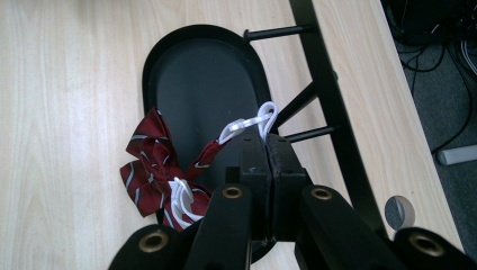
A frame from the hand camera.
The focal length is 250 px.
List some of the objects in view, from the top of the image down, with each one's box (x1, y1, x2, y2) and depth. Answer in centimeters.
- black oval tray: [143, 25, 271, 189]; 32.9 cm
- black cable: [431, 47, 474, 154]; 135.2 cm
- white power strip: [436, 145, 477, 165]; 118.7 cm

